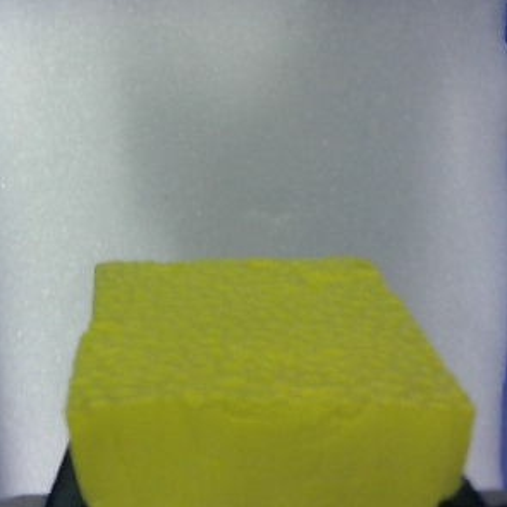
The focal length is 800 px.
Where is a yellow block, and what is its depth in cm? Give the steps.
Position in the image: (268, 413)
Edges: (69, 416), (473, 416)
Apparent size = 473 - 69 = 404 px
True size ≈ 5.8 cm
Depth = focal length · true size / apparent size = 800 · 5.8 / 404 = 11.5 cm
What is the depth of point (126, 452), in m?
0.115
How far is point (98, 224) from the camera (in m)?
0.234
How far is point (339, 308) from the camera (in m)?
0.139
